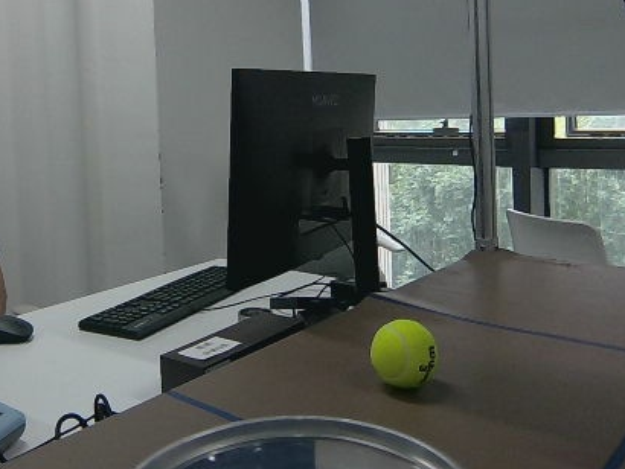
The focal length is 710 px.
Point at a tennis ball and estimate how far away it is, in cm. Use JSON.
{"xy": [403, 346], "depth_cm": 71.5}
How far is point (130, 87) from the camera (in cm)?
241.1
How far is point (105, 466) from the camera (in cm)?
59.5
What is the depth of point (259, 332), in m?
1.024
